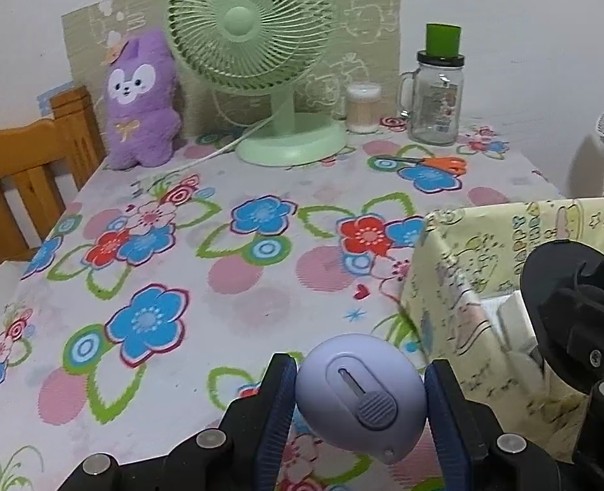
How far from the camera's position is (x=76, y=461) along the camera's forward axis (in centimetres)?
22.3

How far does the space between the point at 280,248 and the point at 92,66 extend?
52.5cm

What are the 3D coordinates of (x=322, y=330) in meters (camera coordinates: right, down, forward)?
(0.015, 0.067, 0.305)

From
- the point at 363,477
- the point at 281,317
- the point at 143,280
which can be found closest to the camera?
the point at 363,477

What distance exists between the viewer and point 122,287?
36.9 centimetres

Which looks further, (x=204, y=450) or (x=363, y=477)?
(x=363, y=477)

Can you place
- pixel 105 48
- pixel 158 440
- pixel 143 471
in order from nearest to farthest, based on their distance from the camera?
pixel 143 471 → pixel 158 440 → pixel 105 48

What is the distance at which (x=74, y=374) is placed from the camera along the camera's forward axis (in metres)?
0.287

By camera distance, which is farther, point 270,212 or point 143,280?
point 270,212

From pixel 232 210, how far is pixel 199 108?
0.301 metres

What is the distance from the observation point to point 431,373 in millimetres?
106

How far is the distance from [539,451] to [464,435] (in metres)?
0.018

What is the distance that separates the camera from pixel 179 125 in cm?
59.2

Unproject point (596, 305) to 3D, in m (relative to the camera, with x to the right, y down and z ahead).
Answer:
(0.091, 0.018, 0.096)

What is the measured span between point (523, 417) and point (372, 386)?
8.3 centimetres

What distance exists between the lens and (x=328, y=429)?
107mm

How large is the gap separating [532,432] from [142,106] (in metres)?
0.617

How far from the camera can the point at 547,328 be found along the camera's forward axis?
11.7 centimetres

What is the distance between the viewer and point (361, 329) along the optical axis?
0.991 feet

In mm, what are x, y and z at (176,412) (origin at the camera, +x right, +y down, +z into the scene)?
(-94, 118, 255)

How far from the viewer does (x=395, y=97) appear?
0.659m

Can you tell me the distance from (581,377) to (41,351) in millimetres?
409

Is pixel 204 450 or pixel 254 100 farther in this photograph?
pixel 254 100
